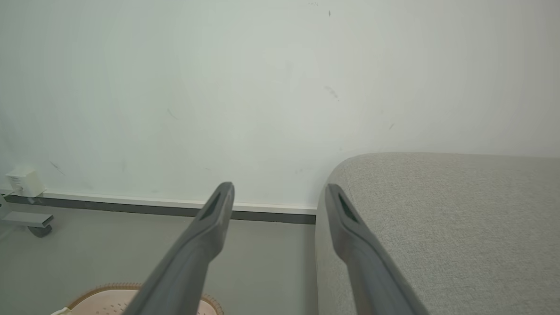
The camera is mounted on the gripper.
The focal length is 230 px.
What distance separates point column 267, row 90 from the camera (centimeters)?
55.0 cm
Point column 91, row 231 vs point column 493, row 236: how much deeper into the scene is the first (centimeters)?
46.5 cm
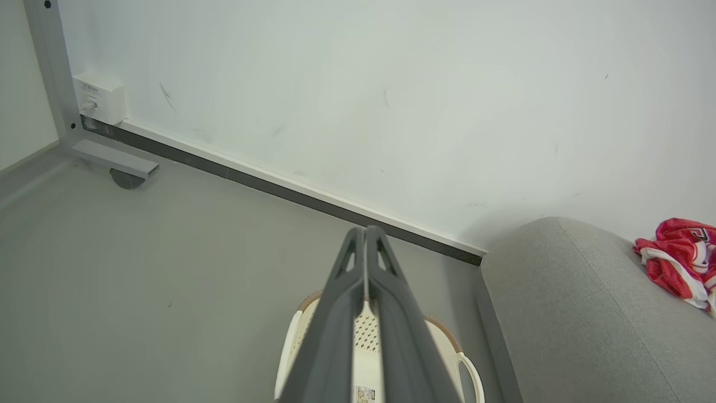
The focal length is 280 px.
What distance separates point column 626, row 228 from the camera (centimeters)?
75.7 cm
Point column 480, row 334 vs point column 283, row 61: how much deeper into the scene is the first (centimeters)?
10.4 cm
